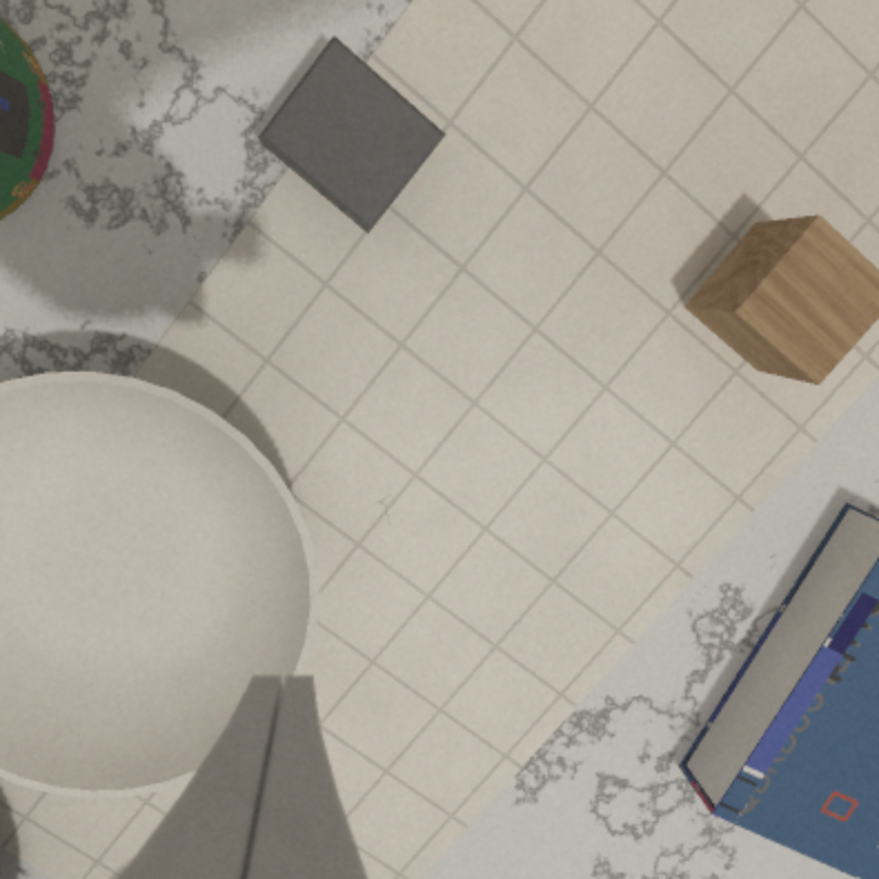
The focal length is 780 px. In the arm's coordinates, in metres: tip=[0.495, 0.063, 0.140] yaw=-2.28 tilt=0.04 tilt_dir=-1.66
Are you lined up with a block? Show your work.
Block: at (350, 134)
Going straight down, the gripper lands at: (318, 436)
Error right in the image ≈ 0.011 m
Error up in the image ≈ 0.102 m
Image right, in the arm's axes = (cos(yaw), sin(yaw)) = (cos(-2.28), sin(-2.28)) = (-0.651, -0.759)
Image up, in the arm's axes = (-sin(yaw), cos(yaw)) = (0.759, -0.651)
Move = error right × image right + error up × image up = 0.011 × (-0.651, -0.759) + 0.102 × (0.759, -0.651) = (0.070, -0.075) m
New position = tip + move = (0.495, 0.063) + (0.070, -0.075) = (0.565, -0.012) m
Length of the move = √(0.070² + (-0.075)²) = 0.103 m
Lined up (within 0.02 m)? 0.103 ≥ 0.02, so no
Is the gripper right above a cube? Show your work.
Cube: at (793, 299)
Going straight down, the gripper lands at: (318, 436)
Error right in the image ≈ 0.150 m
Error up in the image ≈ 0.052 m
Image right, in the arm's axes = (cos(yaw), sin(yaw)) = (cos(-2.28), sin(-2.28)) = (-0.651, -0.759)
Image up, in the arm's axes = (-sin(yaw), cos(yaw)) = (0.759, -0.651)
Move = error right × image right + error up × image up = 0.150 × (-0.651, -0.759) + 0.052 × (0.759, -0.651) = (-0.058, -0.148) m
New position = tip + move = (0.495, 0.063) + (-0.058, -0.148) = (0.437, -0.085) m
Length of the move = √((-0.058)² + (-0.148)²) = 0.159 m
Lined up (within 0.02 m)? 0.159 ≥ 0.02, so no
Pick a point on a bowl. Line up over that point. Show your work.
Bowl: at (83, 581)
Going straight down, the gripper lands at: (318, 436)
Error right in the image ≈ -0.087 m
Error up in the image ≈ -0.054 m
Image right, in the arm's axes = (cos(yaw), sin(yaw)) = (cos(-2.28), sin(-2.28)) = (-0.651, -0.759)
Image up, in the arm's axes = (-sin(yaw), cos(yaw)) = (0.759, -0.651)
Move = error right × image right + error up × image up = -0.087 × (-0.651, -0.759) + (-0.054) × (0.759, -0.651) = (0.016, 0.101) m
New position = tip + move = (0.495, 0.063) + (0.016, 0.101) = (0.511, 0.164) m
Length of the move = √(0.016² + 0.101²) = 0.102 m
Lined up before the move (within 0.02 m)? 0.102 ≥ 0.02, so no
